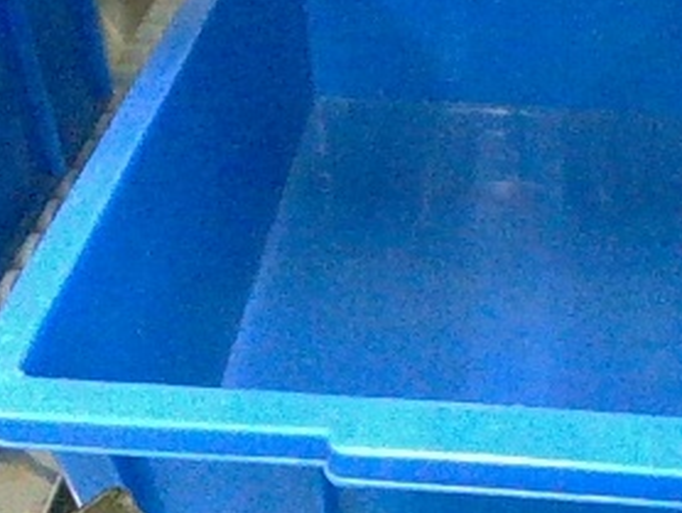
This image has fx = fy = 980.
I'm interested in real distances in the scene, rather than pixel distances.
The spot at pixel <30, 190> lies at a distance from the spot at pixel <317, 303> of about 189 millimetres.
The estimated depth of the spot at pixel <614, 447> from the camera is 259 millimetres.
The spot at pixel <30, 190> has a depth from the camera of 619 millimetres.
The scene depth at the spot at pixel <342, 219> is 650 millimetres.
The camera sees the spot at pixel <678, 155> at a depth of 691 millimetres.
